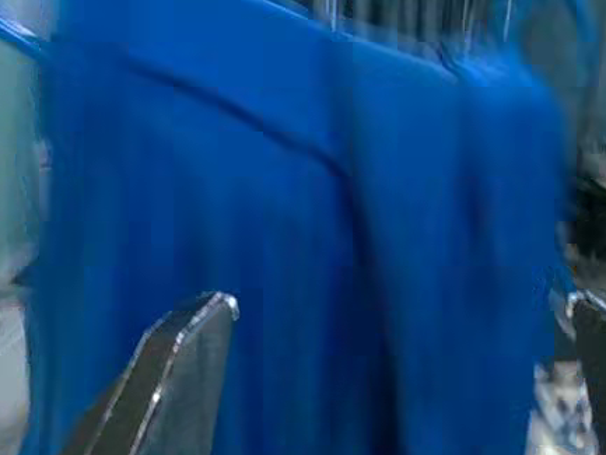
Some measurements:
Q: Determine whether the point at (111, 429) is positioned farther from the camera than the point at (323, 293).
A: No
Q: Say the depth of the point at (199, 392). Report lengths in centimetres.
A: 9.1 cm
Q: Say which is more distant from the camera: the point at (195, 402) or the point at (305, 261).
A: The point at (305, 261)
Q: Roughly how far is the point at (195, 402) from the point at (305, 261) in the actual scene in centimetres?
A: 12.9 cm
